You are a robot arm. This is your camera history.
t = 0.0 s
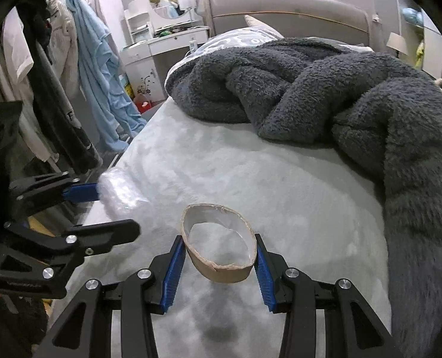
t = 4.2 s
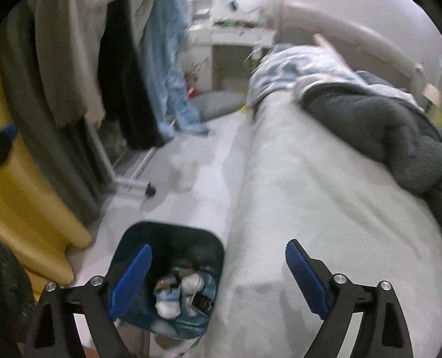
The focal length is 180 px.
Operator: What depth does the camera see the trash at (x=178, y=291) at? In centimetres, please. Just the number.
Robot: 48
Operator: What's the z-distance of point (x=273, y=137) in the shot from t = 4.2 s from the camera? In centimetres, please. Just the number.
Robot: 36
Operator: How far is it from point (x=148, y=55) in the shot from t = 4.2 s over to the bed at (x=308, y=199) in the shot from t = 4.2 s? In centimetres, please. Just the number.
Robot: 91
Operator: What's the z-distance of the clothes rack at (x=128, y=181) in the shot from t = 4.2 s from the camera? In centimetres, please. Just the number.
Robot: 75
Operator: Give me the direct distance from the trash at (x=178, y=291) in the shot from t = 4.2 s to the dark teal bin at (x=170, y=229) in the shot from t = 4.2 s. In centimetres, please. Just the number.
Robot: 28
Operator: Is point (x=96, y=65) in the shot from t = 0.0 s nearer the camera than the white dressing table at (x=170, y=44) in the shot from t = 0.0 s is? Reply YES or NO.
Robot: YES
